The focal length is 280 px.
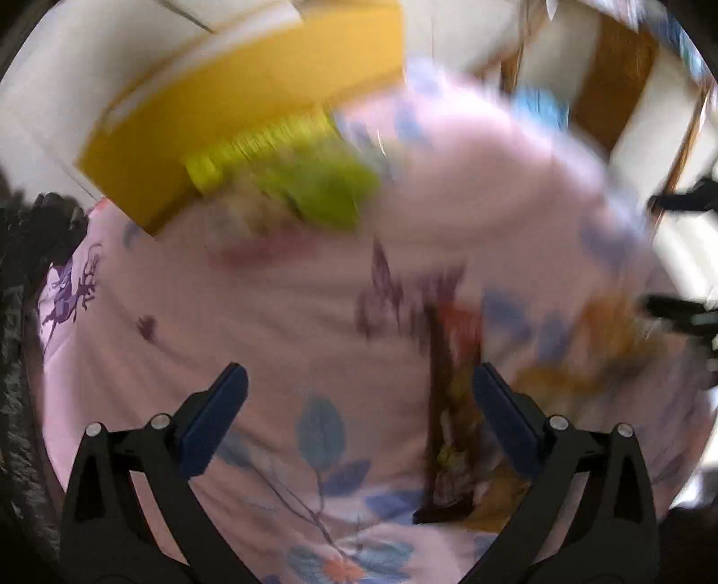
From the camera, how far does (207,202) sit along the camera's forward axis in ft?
0.73

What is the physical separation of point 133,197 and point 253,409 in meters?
0.20

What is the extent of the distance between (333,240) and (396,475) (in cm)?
15.5

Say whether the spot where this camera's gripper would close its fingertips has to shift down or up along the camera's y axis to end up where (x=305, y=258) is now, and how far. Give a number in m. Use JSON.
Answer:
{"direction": "up", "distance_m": 0.055}

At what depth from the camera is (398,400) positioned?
0.469 feet

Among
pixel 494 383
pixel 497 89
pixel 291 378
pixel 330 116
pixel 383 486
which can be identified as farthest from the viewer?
pixel 497 89

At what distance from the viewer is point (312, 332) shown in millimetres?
165

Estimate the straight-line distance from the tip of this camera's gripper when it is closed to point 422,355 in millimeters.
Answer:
42

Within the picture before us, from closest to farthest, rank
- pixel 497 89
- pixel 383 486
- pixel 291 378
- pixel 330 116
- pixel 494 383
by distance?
pixel 494 383 < pixel 383 486 < pixel 291 378 < pixel 330 116 < pixel 497 89

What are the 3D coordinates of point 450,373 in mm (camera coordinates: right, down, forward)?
(51, 48, 142)

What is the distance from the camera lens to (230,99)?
16.2cm

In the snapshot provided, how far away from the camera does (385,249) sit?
18.1 cm

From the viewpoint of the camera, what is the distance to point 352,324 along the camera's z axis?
0.16 metres

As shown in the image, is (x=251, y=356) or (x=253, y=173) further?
(x=253, y=173)

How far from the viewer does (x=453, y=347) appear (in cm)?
14.9

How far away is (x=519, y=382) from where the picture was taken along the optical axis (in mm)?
136

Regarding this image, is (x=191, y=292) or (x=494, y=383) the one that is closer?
(x=494, y=383)

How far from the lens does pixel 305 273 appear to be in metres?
0.18

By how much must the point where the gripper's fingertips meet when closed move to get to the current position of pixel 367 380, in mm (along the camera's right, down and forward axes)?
(5, 18, 19)

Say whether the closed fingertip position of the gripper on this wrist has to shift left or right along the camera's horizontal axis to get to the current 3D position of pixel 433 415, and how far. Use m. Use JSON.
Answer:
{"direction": "right", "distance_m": 0.042}

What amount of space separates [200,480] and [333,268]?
0.584 feet

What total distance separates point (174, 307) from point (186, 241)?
6.2 cm

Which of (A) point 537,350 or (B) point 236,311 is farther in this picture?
(B) point 236,311

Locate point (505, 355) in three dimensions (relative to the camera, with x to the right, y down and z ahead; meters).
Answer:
(0.087, 0.040, 0.143)

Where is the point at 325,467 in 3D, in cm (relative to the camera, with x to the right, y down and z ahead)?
(-1.9, 10.2, 13.2)

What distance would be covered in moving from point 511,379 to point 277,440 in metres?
0.14

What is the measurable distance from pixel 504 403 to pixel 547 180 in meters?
0.21
